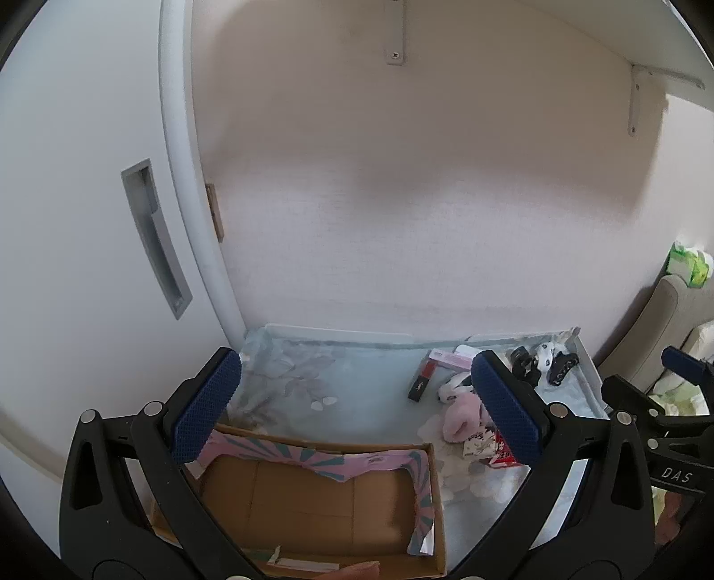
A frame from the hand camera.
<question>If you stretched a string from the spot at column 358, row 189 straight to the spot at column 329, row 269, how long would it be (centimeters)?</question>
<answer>13.3</answer>
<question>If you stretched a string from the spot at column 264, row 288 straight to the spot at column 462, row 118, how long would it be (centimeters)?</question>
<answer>39.1</answer>
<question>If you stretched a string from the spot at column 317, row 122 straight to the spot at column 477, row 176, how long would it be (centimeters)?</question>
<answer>20.6</answer>
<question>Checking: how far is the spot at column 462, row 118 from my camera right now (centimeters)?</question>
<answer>26.1</answer>
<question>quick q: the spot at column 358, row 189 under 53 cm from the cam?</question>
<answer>Yep</answer>
